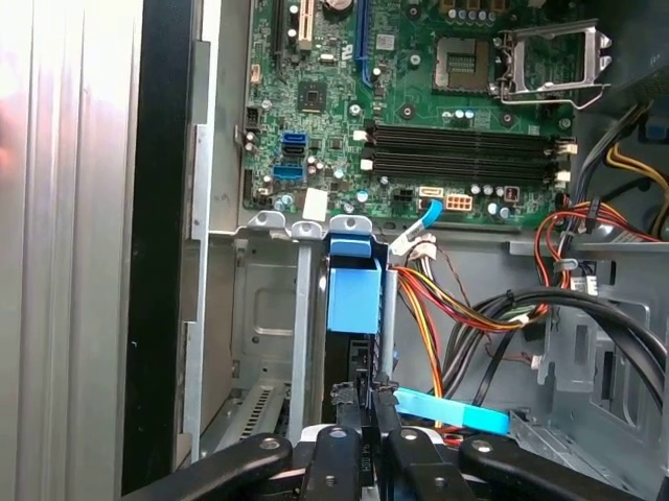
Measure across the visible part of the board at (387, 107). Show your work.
Actual size ≈ 24.3 cm
Opposite edges: (249, 100), (570, 118)
Size in pixels = √((570 - 249)² + (118 - 100)²) = 322 px
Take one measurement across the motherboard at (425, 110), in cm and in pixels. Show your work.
Actual size ≈ 24.5 cm
Opposite edges: (248, 104), (573, 116)
Size in pixels = √((573 - 248)² + (116 - 104)²) = 325 px
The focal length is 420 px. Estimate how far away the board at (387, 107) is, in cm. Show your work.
Depth = focal length · actual size / size in pixels = 420 · 24.3 / 322 = 31.7 cm
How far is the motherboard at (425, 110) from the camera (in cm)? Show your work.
Depth = focal length · actual size / size in pixels = 420 · 24.5 / 325 = 31.7 cm
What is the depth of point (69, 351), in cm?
33.0
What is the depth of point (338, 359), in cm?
17.5
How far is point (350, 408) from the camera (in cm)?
14.9
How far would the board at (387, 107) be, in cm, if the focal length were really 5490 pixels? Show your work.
Depth = focal length · actual size / size in pixels = 5490 · 24.3 / 322 = 414.3 cm
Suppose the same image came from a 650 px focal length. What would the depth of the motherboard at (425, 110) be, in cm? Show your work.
Depth = focal length · actual size / size in pixels = 650 · 24.5 / 325 = 49.0 cm
